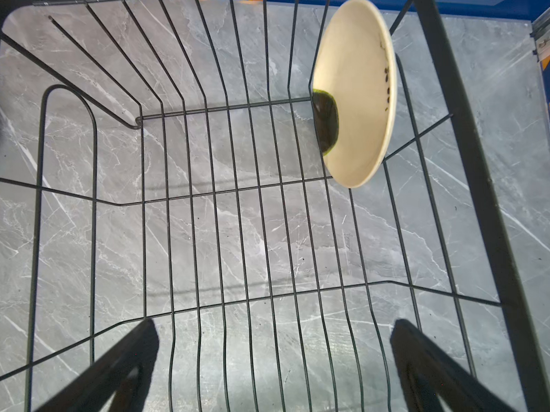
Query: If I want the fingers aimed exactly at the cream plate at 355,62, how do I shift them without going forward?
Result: right by 7.3 cm; up by 9.7 cm
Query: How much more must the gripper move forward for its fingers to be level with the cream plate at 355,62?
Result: 17.6 cm
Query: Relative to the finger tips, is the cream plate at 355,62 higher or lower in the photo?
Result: higher
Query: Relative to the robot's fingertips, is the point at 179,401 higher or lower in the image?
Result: lower
